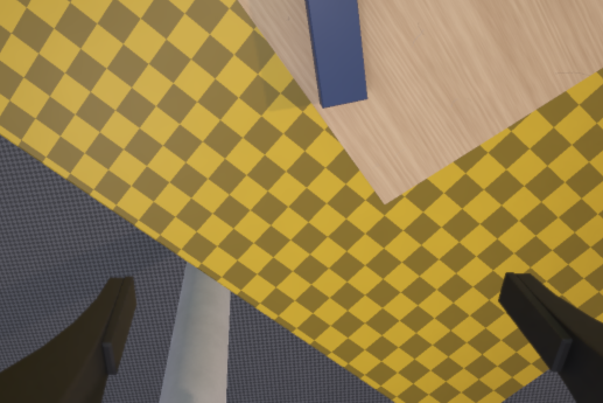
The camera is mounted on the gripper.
**How far am I from the block, measured at the fingertips, in mm? No need to be exact. Answer in JSON.**
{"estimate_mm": 206}

**How far is the point at (81,21) from the tool's pointing line, up or down, in the wrist camera image, in mm? No need to be exact. Answer in JSON. Use signs: + is up.**
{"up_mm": 27}

**Give me the side offset to the point at (81,21), measured from the fingertips. Use mm. No need to be exact. Answer in JSON. Count left as positive.**
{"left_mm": 108}

